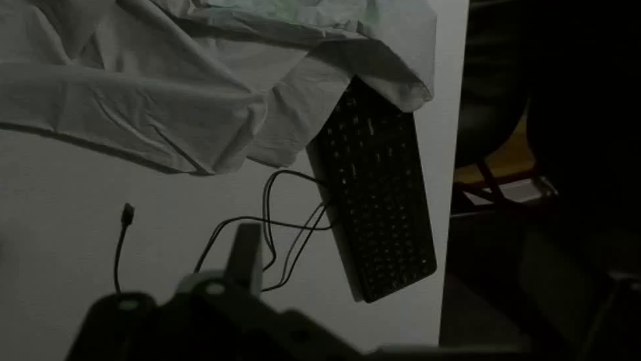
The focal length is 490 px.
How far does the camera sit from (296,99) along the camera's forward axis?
1.884 feet

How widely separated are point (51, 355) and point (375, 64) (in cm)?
67.3

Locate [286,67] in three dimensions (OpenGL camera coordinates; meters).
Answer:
(-0.037, 0.124, -0.533)

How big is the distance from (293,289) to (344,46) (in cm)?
42.7

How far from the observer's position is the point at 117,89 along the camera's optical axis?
50.9cm

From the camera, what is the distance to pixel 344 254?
79.1cm

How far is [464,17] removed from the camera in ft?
2.03

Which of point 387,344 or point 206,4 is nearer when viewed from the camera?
point 206,4

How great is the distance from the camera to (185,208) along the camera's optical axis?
26.36 inches

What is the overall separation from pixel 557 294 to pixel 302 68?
0.45 m

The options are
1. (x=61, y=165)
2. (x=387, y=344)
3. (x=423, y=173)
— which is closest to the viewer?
(x=61, y=165)

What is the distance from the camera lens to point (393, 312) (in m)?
0.90

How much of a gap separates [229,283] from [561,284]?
93 millimetres

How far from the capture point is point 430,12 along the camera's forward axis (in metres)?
0.55

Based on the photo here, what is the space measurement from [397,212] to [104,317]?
66.0cm

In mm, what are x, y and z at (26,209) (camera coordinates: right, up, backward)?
(-379, -38, -609)

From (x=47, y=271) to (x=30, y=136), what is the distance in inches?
8.50

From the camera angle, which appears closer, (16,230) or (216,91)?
(216,91)

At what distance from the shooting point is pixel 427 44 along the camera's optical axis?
55.6cm

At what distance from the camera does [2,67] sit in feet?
1.64

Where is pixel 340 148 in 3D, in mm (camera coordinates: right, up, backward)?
(26, 43, -646)

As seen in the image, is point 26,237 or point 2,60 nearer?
point 2,60

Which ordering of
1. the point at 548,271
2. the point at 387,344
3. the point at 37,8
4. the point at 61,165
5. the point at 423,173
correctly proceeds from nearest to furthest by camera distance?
the point at 548,271
the point at 37,8
the point at 61,165
the point at 423,173
the point at 387,344
